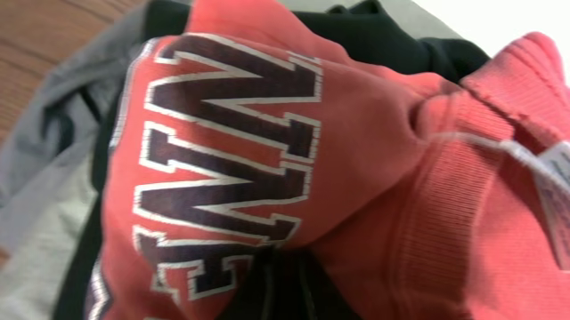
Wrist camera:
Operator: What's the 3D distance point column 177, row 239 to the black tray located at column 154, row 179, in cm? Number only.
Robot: Not found
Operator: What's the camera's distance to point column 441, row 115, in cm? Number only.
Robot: 10.2
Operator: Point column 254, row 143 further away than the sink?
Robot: No sink in view
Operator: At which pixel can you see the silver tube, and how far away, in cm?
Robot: Not visible
